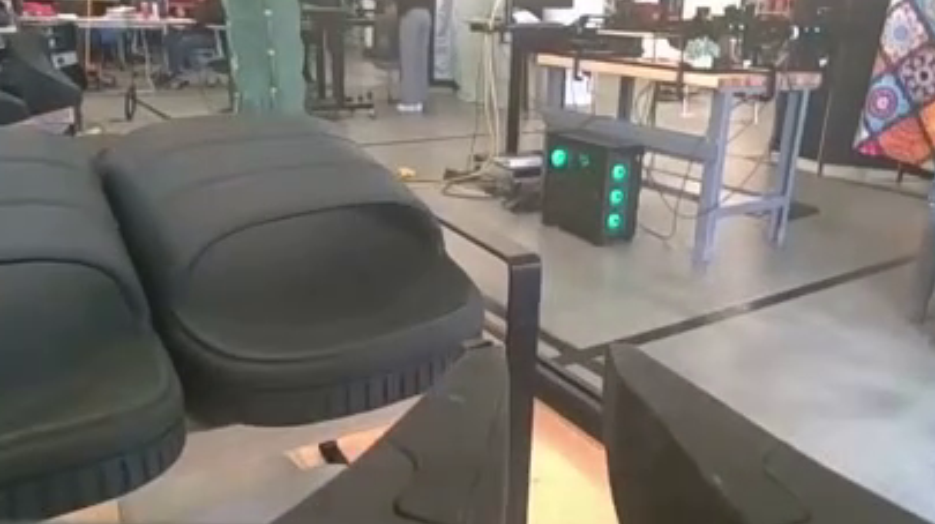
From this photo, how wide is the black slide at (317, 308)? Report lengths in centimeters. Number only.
7.6
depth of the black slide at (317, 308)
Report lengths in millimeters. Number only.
193
